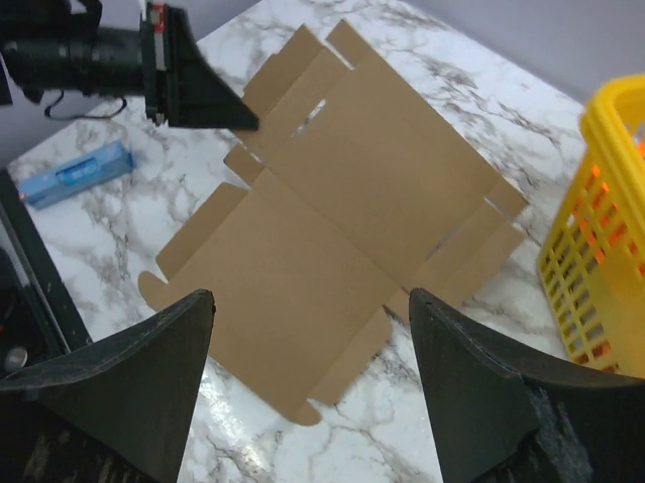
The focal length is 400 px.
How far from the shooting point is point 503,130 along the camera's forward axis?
0.542 meters

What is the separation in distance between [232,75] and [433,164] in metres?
0.432

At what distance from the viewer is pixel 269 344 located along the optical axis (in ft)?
1.363

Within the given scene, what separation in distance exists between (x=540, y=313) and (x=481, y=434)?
1.353 ft

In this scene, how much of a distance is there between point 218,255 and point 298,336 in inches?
4.65

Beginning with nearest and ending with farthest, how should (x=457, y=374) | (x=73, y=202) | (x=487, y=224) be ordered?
(x=457, y=374) → (x=487, y=224) → (x=73, y=202)

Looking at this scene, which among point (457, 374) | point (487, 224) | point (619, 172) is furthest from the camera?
point (487, 224)

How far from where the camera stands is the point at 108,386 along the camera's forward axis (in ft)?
0.255

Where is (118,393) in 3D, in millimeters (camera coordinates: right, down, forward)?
(-42, 32, 81)

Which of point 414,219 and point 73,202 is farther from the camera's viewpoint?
point 73,202

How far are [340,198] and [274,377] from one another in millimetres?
201

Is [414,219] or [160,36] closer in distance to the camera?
[160,36]

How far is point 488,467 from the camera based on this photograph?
76mm

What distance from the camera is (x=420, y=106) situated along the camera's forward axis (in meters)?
0.390

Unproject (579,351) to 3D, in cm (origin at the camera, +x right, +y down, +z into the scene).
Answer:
(24.2, 10.3, 36.6)

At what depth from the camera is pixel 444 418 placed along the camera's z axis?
0.341 feet

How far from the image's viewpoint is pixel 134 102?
67.8cm

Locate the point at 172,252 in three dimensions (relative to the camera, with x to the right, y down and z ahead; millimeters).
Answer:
(-154, 11, 407)

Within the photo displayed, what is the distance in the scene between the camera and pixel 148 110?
33.7cm

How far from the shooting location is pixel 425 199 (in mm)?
398

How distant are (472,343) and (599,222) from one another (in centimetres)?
27.1

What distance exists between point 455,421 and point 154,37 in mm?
352

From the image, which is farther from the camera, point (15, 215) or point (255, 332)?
point (15, 215)
